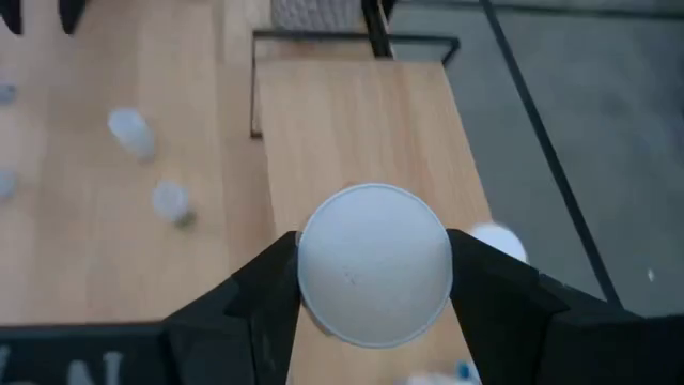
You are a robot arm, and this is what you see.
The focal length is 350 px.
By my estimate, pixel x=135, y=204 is 38.7 centimeters from the camera.
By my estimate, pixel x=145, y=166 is 40.4 centimeters from the camera.
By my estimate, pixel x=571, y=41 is 192.0 centimeters from the camera.
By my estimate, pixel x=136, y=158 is 40.5 centimeters from the camera.
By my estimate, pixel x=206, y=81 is 46.1 centimeters from the camera.
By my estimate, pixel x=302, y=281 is 9.0 centimeters from the camera.
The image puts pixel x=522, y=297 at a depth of 6.8 centimeters.
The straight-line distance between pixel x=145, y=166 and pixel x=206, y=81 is 13.9 centimeters.
